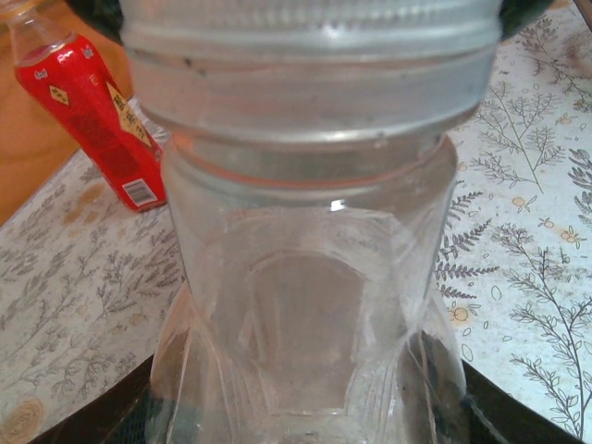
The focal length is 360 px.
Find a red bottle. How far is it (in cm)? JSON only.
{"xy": [60, 68], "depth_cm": 29.4}
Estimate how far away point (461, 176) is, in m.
0.302
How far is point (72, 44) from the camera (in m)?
0.300
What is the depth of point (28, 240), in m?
0.445
